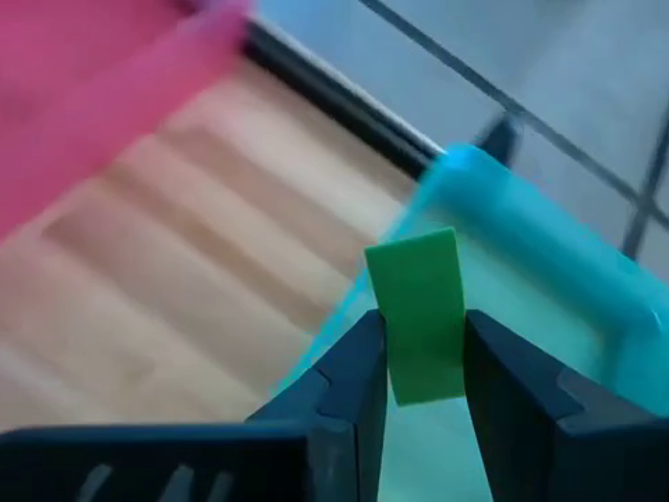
Q: What's the distance from my viewpoint to point (98, 276)?
A) 26 cm
B) 44 cm
A: A)
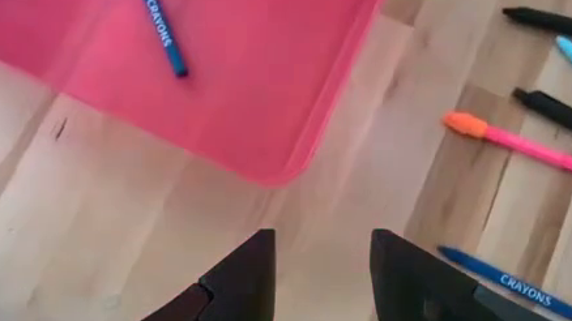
Q: What's the distance from my viewpoint to point (301, 303)?
A) 47 cm
B) 94 cm
C) 24 cm
D) 186 cm
A: C)
